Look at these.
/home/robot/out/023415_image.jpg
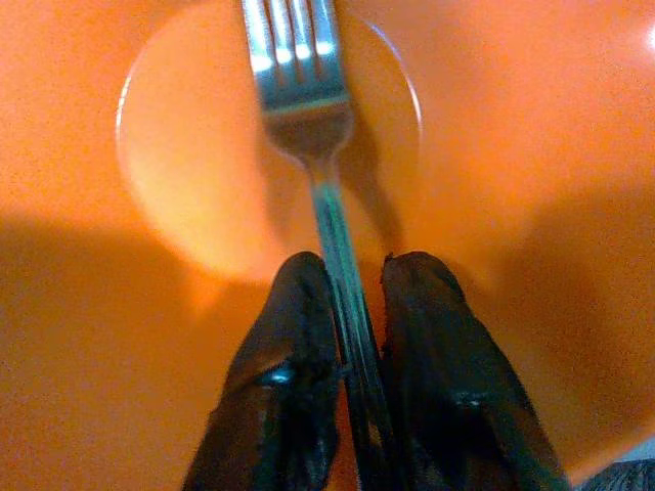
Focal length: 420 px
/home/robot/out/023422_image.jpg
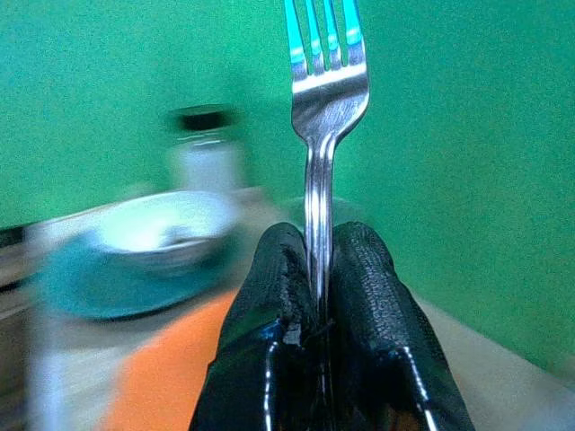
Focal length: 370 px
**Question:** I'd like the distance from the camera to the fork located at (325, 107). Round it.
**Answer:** Roughly 11 centimeters

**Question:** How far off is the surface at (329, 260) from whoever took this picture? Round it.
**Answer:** Roughly 8 centimeters

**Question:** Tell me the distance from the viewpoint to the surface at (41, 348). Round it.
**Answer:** Roughly 33 centimeters

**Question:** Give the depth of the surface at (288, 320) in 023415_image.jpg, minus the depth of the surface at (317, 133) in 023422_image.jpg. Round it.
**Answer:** -4 centimeters

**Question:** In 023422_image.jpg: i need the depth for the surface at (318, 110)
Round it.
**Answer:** Roughly 11 centimeters

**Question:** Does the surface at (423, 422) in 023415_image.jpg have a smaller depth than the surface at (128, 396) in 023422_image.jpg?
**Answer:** Yes

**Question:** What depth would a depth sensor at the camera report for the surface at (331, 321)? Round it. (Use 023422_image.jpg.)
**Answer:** Roughly 7 centimeters

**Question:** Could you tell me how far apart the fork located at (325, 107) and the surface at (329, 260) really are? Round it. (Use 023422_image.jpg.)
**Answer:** Roughly 5 centimeters

